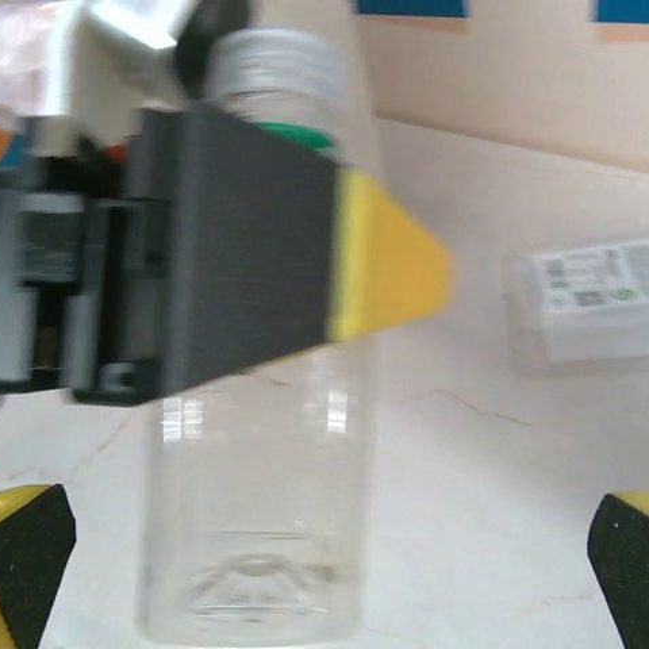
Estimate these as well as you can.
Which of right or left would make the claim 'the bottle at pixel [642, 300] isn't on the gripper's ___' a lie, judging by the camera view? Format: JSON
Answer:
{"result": "right"}
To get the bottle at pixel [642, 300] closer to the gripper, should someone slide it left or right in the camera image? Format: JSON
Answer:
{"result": "left"}
